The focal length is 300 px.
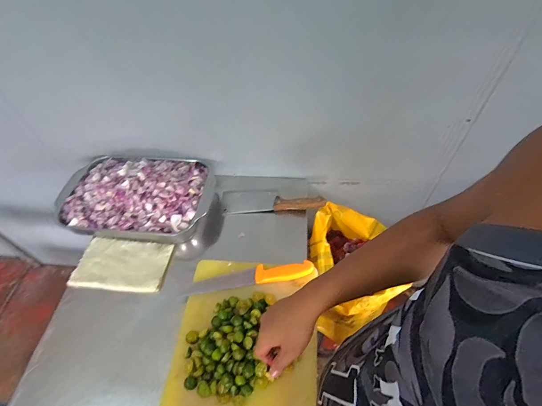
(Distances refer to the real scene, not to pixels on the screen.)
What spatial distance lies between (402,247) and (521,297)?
0.255 m

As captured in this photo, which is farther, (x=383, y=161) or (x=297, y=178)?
(x=297, y=178)

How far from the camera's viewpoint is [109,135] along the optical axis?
0.921m

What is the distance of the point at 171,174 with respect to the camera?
2.861 feet

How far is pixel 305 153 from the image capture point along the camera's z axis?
2.877 ft

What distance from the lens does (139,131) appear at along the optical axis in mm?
912

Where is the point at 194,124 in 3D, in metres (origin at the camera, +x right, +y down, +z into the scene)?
(-0.220, -0.225, 0.874)

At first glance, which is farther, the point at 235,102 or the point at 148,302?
the point at 235,102

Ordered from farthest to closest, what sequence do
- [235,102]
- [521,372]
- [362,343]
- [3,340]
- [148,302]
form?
[3,340] > [235,102] > [148,302] > [362,343] > [521,372]

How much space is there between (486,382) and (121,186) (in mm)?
841

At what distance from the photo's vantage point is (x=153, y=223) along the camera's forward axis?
0.787 m

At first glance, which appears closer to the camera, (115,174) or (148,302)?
(148,302)

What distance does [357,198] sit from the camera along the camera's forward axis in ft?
3.345

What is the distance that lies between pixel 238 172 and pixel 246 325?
0.485 m

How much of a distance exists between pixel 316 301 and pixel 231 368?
0.286 m

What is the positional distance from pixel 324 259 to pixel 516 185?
606mm

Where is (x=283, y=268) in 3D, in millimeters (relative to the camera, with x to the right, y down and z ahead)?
(31, 161, 740)

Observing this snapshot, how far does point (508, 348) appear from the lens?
0.162 meters

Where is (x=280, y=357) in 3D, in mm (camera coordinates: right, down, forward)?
(14, 232, 458)

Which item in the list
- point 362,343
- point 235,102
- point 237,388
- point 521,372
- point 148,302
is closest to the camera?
point 521,372

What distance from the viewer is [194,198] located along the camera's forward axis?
836 millimetres

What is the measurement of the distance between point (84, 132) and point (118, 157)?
0.370ft

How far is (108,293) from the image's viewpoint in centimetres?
74.6
